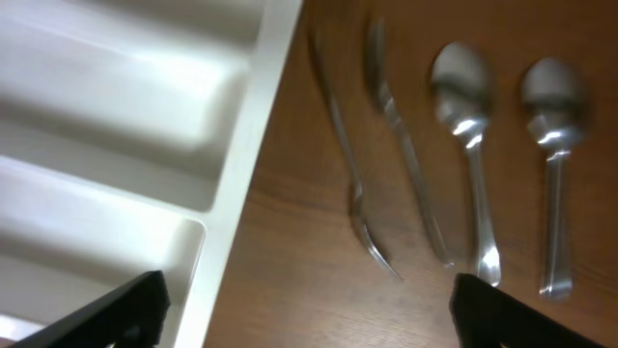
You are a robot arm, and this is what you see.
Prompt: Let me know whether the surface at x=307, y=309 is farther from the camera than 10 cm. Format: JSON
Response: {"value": true}

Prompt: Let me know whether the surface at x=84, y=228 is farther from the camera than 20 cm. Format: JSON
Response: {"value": true}

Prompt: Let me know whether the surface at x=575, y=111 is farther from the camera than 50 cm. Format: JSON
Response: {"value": false}

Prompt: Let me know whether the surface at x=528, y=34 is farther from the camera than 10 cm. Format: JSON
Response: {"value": true}

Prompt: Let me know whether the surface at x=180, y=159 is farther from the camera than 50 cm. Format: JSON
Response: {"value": false}

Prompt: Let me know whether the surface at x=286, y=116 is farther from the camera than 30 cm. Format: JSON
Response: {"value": false}

